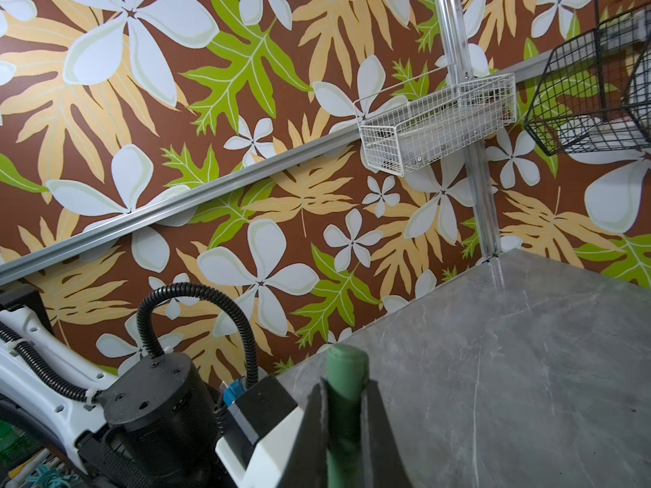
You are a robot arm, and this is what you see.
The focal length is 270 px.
How far is the point at (28, 90) from where the picture was taken? Tell me briefly. Roughly 46.0 centimetres.
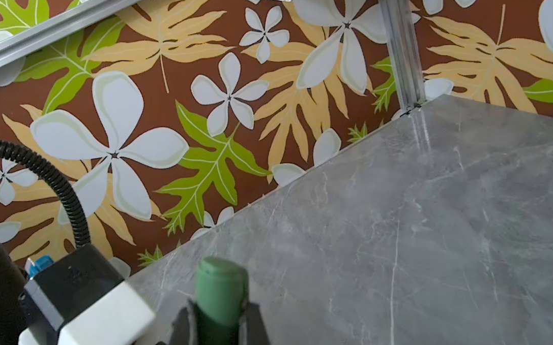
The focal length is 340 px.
How far is the point at (140, 125) from where the picture was taken? Tell me briefly. Roughly 56.7 centimetres.
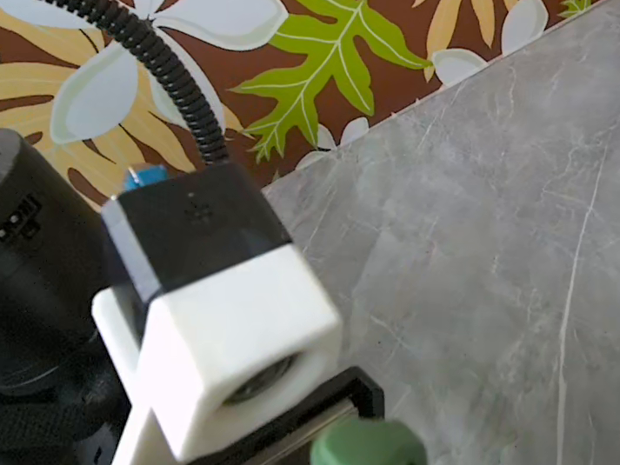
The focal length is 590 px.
How far is the point at (523, 92) from where the picture was taken? Tell me briefly. Roughly 58.9 centimetres.
